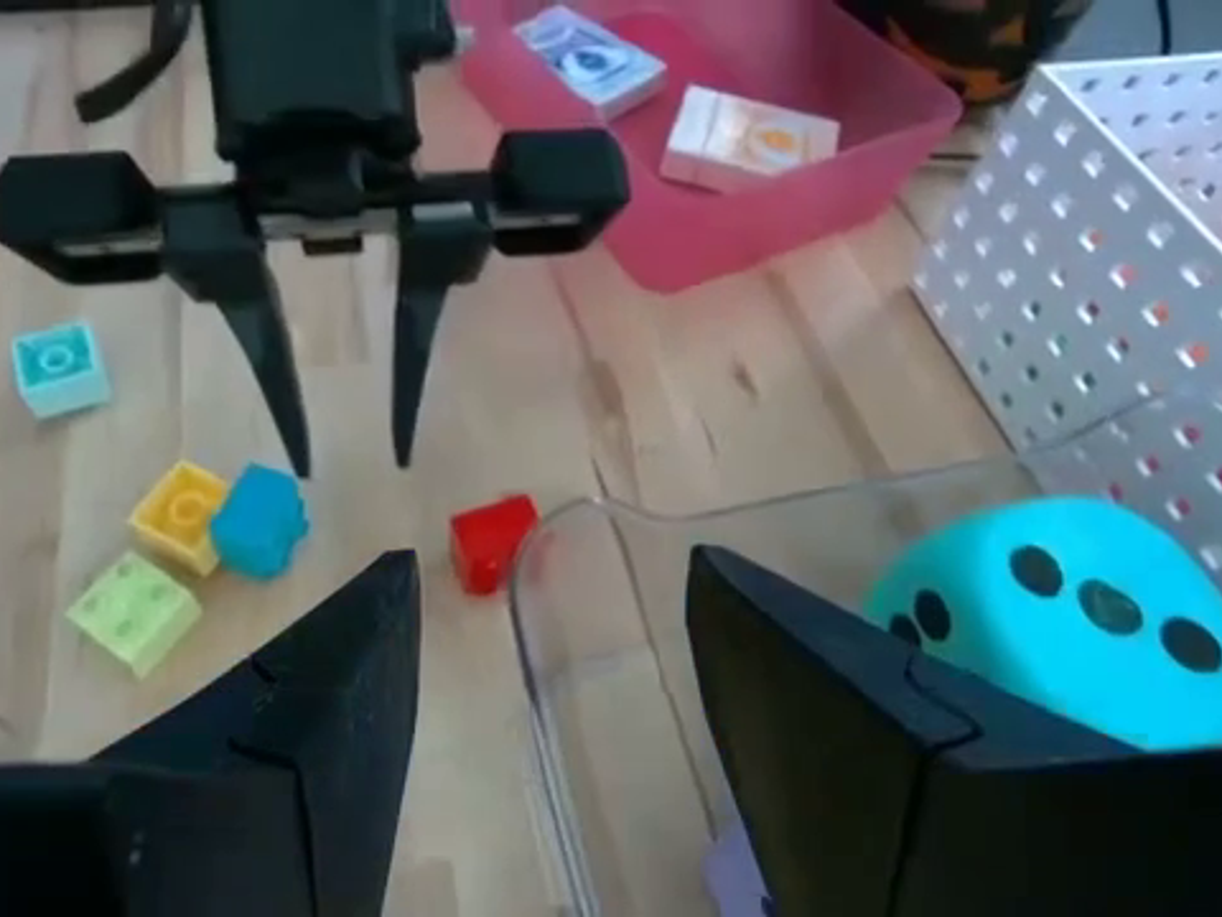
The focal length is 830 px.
In a left-right mirrored copy of the photo, which side of the red block at x=492, y=541 is the yellow block at x=179, y=513 on, right or left?
Answer:
right
Turned a quarter turn counterclockwise, would the red block at x=492, y=541 sit above the light green block at x=136, y=612 in the picture?
Answer:
yes
